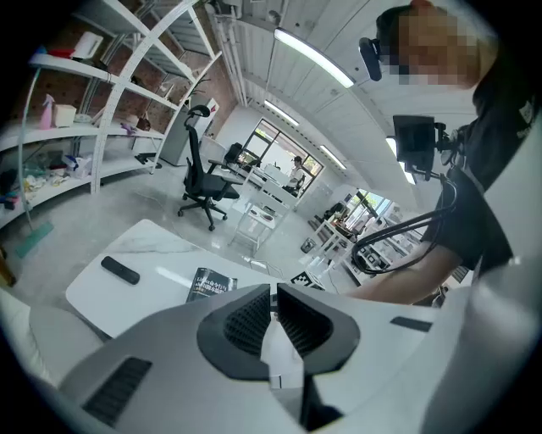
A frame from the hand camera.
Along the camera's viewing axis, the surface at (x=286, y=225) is 324 cm out.
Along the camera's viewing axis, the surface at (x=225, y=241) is 141 cm out.
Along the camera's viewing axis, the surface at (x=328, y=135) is 307 cm out.
